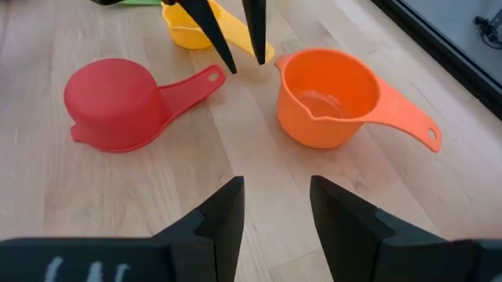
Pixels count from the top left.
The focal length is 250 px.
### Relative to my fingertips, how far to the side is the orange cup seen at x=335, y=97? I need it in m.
0.073 m right, more or less.

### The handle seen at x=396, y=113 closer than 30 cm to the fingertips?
Yep

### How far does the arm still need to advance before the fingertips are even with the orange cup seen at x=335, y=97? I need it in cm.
16.1 cm ahead.

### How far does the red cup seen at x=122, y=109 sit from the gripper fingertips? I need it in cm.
14.2 cm.

